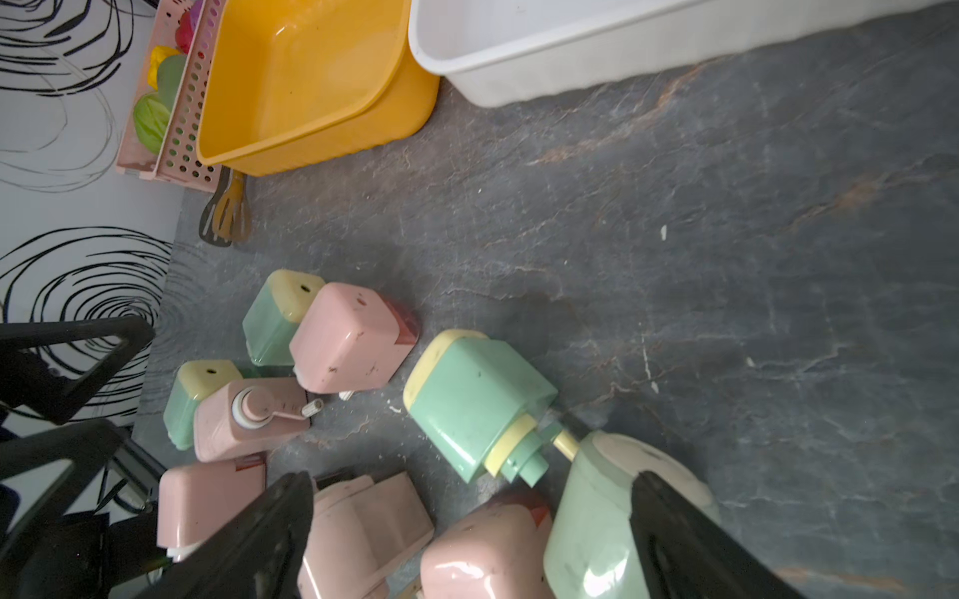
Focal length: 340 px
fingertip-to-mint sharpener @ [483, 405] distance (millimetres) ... 76
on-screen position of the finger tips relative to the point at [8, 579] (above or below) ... above
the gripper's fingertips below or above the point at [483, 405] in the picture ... below
